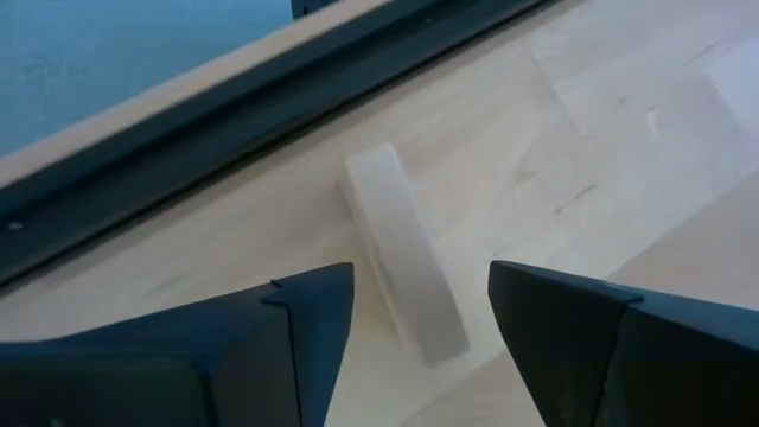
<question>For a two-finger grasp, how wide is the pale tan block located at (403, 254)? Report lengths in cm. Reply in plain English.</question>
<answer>The estimated width of the pale tan block located at (403, 254) is 2.0 centimetres.</answer>
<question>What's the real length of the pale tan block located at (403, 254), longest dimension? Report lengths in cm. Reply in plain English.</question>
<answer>The true length of the pale tan block located at (403, 254), not its pixel size, is 7.5 centimetres.</answer>
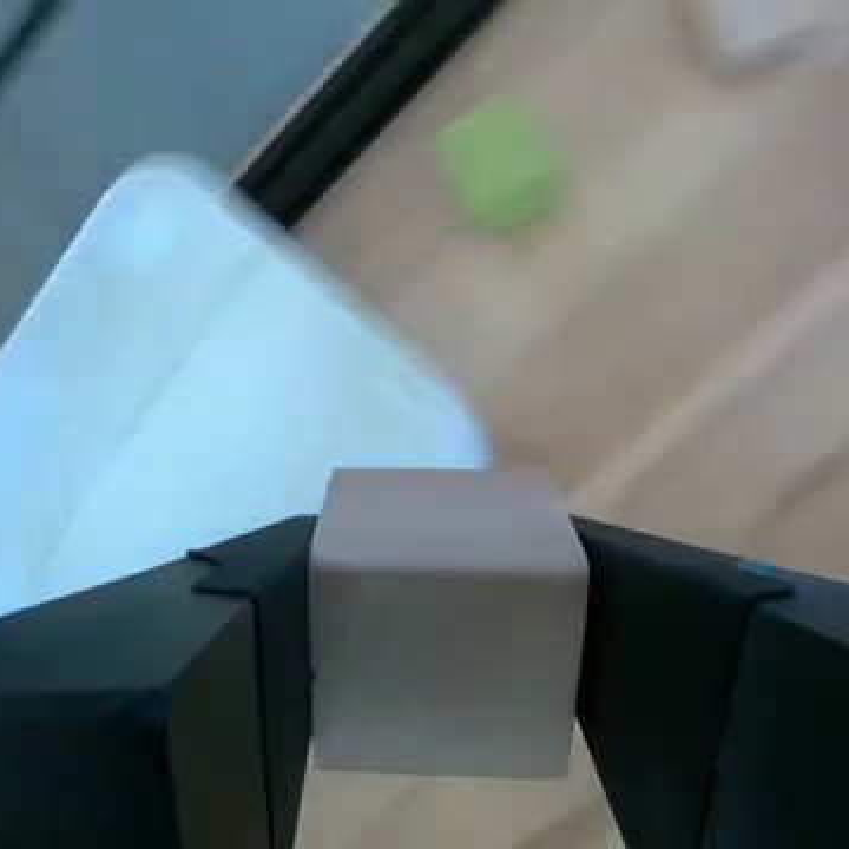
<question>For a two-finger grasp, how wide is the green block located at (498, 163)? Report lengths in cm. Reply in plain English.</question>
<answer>The estimated width of the green block located at (498, 163) is 3.4 centimetres.</answer>
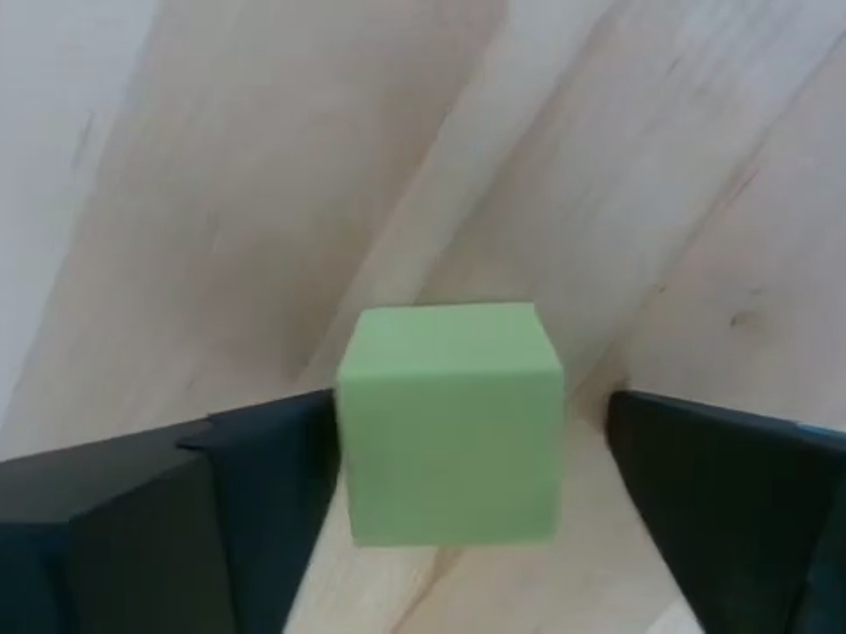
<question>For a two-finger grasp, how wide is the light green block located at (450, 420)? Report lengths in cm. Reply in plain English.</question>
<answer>The estimated width of the light green block located at (450, 420) is 3.1 centimetres.</answer>
